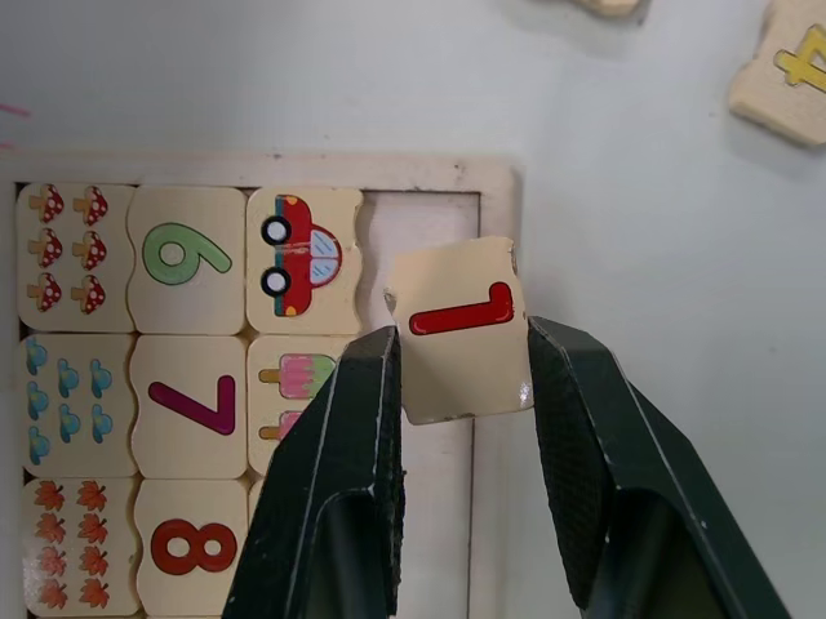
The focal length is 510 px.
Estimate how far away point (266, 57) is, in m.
0.125
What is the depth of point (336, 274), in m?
0.124
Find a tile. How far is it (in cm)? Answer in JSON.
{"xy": [185, 228], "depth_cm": 12.3}
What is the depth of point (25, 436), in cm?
12.6
